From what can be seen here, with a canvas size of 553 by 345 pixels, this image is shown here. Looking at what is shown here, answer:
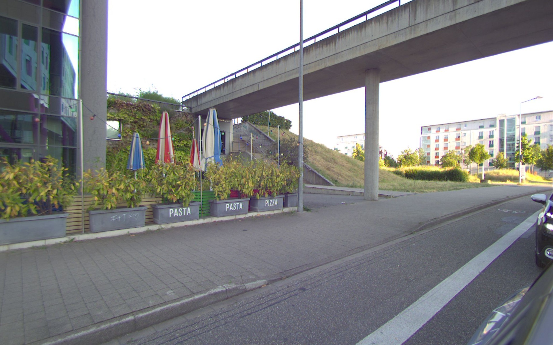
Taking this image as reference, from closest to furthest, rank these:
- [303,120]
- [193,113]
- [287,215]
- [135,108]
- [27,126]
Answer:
[287,215], [303,120], [27,126], [135,108], [193,113]

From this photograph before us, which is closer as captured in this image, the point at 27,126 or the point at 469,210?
the point at 469,210

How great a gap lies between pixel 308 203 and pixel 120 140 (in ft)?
45.5

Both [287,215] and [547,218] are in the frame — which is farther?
[287,215]

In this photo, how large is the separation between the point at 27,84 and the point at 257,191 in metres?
10.5

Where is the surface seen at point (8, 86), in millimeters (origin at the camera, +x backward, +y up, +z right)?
(-11103, 3076, -10268)

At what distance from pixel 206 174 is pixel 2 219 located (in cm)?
380

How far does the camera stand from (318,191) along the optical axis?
16746 mm

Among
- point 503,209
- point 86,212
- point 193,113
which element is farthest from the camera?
point 193,113

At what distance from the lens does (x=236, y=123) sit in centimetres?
2901

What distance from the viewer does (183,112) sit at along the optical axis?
2116 centimetres

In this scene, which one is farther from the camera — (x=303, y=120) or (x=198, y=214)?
(x=303, y=120)

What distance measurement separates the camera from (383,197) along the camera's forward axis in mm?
12893

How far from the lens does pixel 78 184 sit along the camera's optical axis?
5235 mm

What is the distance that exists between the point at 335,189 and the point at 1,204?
44.9 ft

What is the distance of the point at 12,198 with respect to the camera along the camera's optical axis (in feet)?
15.6

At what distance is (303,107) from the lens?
8968 millimetres

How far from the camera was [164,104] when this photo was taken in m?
19.8

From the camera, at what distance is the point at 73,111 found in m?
5.50

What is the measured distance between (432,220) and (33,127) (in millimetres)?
14699

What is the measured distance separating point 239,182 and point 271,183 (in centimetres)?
101

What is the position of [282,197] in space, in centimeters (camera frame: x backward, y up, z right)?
(-869, -81, 31)

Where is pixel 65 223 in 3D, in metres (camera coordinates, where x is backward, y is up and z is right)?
(-5.59, -1.03, -4.05)
